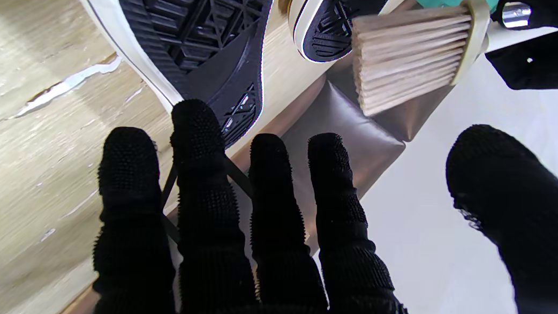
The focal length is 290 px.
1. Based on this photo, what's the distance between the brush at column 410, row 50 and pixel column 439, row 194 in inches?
It comes to 17 inches.
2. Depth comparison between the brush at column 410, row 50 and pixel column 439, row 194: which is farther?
Pixel column 439, row 194.
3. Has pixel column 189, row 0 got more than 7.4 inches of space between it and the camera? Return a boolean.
False
